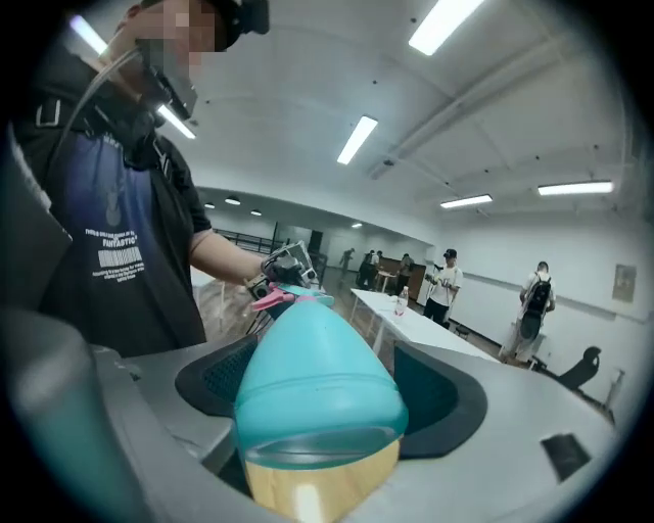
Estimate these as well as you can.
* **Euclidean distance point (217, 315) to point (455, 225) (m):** 6.50
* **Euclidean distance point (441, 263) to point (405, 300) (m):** 4.59
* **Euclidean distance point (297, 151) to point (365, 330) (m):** 4.32
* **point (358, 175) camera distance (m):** 3.82
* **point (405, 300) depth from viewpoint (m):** 1.21
